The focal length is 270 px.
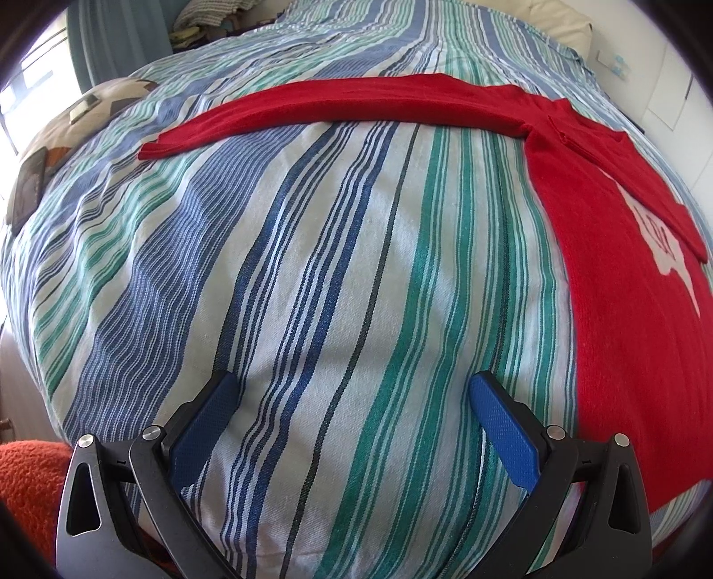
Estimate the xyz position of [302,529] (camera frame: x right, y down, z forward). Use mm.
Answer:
(-18, 82, 69)

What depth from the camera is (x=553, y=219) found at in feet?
0.43

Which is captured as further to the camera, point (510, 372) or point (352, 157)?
point (352, 157)

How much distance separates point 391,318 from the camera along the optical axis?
3.99 inches

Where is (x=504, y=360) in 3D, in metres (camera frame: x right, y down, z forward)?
(0.060, 0.025, 0.095)

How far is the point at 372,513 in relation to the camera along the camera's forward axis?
71 millimetres

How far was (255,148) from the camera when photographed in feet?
0.49

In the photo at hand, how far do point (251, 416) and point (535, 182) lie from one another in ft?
0.70

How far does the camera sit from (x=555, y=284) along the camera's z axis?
4.25 inches

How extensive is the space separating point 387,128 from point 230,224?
124 millimetres

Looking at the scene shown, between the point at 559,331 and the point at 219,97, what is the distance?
1.158 ft

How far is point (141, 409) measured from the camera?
81mm

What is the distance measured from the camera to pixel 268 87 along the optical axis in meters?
0.21

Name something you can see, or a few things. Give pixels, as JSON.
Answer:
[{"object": "red sweater", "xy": [624, 267]}]

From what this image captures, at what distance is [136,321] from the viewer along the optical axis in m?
0.10

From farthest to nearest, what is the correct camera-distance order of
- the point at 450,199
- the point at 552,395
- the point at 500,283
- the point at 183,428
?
1. the point at 450,199
2. the point at 500,283
3. the point at 552,395
4. the point at 183,428

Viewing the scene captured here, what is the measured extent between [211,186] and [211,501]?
0.16 m

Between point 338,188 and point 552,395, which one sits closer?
point 552,395
